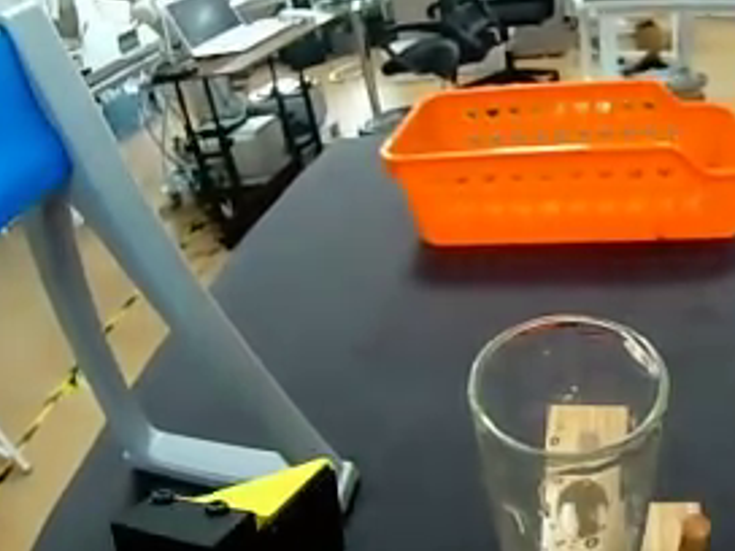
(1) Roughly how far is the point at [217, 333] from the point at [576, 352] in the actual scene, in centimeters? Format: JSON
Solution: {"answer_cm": 18.2}
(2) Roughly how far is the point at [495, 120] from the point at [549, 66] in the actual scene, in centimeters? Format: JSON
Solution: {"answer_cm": 319.6}
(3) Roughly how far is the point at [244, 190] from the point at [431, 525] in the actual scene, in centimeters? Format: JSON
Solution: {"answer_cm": 238.9}
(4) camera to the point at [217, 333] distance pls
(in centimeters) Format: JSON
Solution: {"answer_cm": 24.5}
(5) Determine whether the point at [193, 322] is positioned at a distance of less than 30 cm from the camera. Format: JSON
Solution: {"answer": true}
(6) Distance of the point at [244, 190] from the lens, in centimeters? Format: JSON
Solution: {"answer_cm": 253.0}
